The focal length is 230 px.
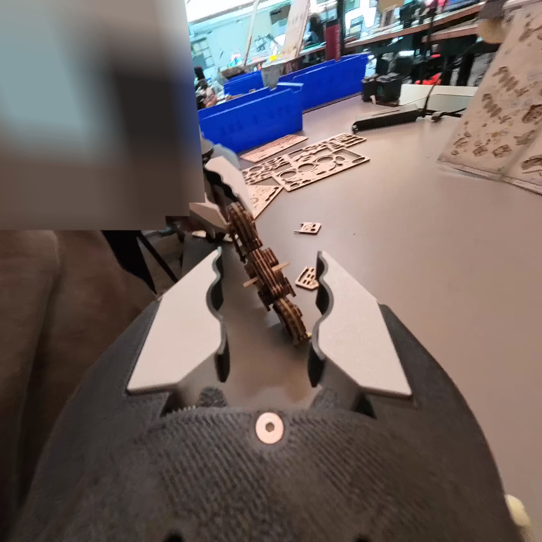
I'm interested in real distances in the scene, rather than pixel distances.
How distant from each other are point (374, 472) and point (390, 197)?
1.135ft

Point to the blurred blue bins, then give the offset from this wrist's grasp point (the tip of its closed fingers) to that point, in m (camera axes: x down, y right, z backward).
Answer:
(252, 123), offset (-0.382, -0.050, -0.457)

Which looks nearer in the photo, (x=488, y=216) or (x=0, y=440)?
(x=0, y=440)

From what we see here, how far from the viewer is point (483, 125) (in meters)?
0.292

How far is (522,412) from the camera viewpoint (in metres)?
0.133

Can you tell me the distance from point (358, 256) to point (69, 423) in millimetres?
253

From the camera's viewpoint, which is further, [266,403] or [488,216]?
[488,216]

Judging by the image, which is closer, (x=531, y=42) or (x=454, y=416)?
(x=454, y=416)

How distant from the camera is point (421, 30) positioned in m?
1.723

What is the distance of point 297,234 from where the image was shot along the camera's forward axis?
1.014 ft

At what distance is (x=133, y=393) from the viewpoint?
0.060 metres

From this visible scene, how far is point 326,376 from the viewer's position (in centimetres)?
7.2

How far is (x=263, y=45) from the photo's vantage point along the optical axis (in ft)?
15.710

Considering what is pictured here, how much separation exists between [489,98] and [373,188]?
16.1 centimetres

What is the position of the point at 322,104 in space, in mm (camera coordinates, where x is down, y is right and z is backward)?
(-608, 189, -833)

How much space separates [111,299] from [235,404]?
16.3 centimetres

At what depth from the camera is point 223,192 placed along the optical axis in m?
0.248

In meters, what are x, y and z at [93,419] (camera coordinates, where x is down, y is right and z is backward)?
(0.036, -0.043, -0.055)
